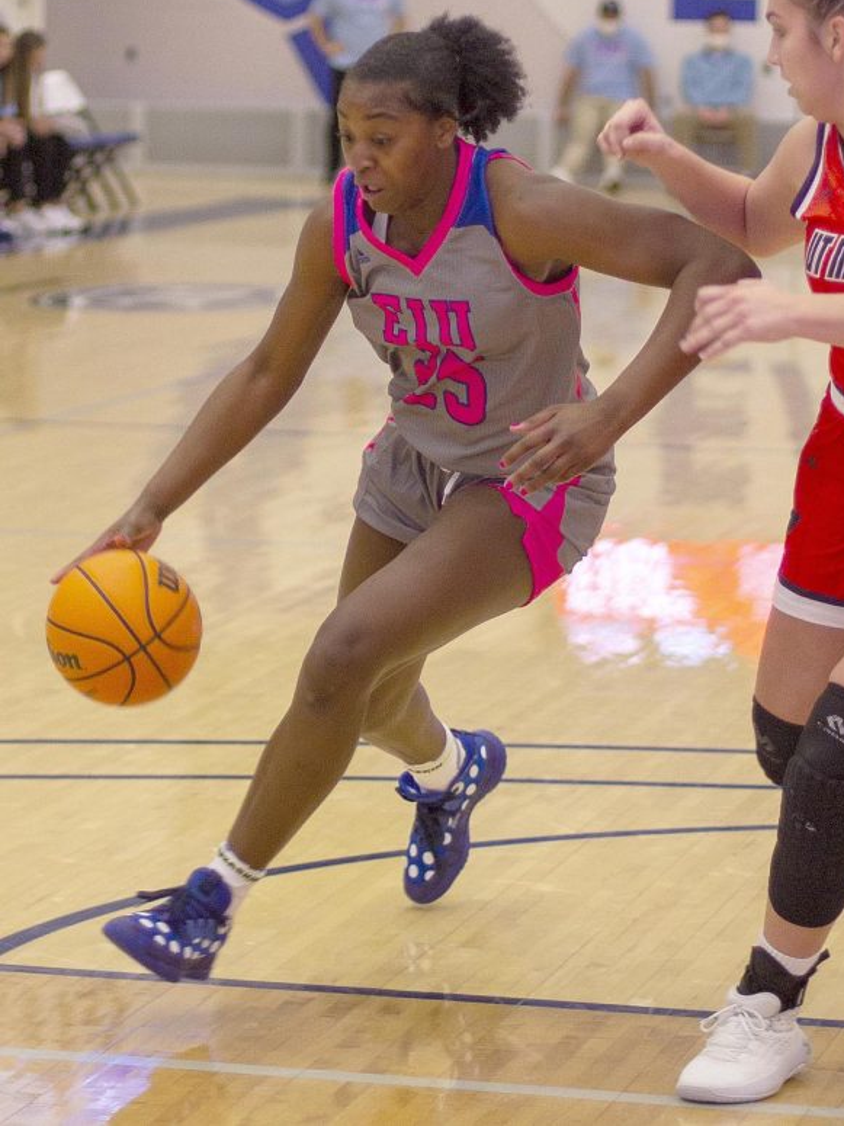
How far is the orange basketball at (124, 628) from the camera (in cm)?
364.5
